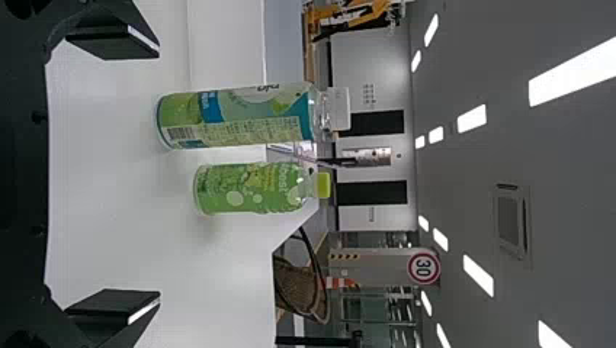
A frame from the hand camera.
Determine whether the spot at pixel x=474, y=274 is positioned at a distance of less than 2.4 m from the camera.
Nope.
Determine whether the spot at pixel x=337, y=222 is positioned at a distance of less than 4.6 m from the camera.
Nope.
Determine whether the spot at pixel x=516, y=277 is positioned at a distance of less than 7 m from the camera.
Yep.
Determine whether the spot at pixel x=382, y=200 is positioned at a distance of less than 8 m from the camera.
Nope.
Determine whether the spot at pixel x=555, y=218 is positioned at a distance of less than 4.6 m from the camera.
Yep.
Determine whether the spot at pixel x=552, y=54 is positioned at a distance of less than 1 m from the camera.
Nope.
